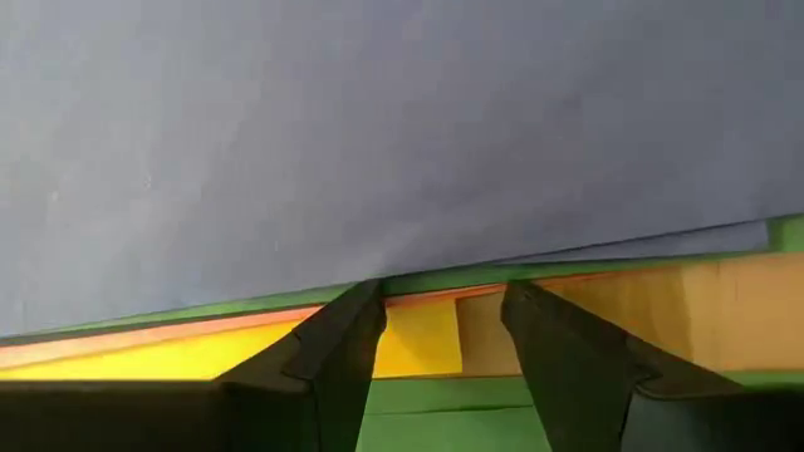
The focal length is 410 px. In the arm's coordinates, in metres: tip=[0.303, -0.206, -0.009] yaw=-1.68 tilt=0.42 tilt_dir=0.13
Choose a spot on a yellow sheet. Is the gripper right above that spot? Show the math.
Yellow sheet: pixel (420, 343)
Spot straight below the gripper: (442, 299)
Gap right in the image ≈ -0.006 m
Gap up in the image ≈ -0.013 m
Image right, in the arm's axes = (cos(yaw), sin(yaw)) = (cos(-1.68), sin(-1.68)) = (-0.109, -0.994)
Image up, in the arm's axes = (-sin(yaw), cos(yaw)) = (0.994, -0.109)
Move = gap right * image right + gap up * image up = -0.006 * (-0.109, -0.994) + (-0.013) * (0.994, -0.109) = (-0.012, 0.007) m
Target = tip + move = (0.303, -0.206) + (-0.012, 0.007) = (0.291, -0.199) m
Length of the move = sqrt((-0.012)^2 + 0.007^2) = 0.014 m
Lined up (within 0.02 m)? 0.014 < 0.02, so yes
